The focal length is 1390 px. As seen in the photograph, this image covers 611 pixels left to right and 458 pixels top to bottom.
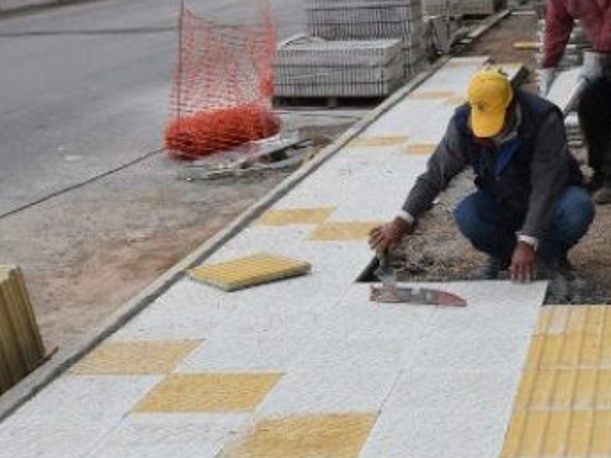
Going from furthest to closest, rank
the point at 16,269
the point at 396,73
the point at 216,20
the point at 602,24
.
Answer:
the point at 216,20 → the point at 396,73 → the point at 602,24 → the point at 16,269

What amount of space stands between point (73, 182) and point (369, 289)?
459cm

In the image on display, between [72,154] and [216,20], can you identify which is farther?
[216,20]

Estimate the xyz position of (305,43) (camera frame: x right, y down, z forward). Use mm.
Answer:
(4, -2026, 15271)

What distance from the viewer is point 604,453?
4689mm

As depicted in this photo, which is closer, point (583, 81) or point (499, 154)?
point (499, 154)

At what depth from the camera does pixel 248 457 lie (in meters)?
4.98

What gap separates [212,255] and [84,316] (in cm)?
93

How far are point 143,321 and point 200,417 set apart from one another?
1470mm

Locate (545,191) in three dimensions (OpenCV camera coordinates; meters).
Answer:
(1.15, -0.18, 6.58)

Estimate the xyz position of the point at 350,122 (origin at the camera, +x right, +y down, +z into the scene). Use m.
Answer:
(0.43, -1.03, 13.47)

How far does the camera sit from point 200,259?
7.89 meters

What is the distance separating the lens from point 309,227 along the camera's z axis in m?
8.57

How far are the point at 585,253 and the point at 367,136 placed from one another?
450 cm

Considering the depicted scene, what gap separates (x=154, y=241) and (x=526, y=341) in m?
3.65

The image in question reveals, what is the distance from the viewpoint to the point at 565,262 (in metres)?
7.06

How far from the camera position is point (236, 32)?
21.1m

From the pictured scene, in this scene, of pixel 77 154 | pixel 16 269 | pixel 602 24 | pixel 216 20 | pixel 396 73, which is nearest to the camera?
pixel 16 269

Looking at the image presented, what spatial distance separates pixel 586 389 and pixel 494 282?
1.67 meters

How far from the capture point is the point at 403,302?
6740mm

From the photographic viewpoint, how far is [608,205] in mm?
8849

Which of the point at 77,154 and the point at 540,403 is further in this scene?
the point at 77,154

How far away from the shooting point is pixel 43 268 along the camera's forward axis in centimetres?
842
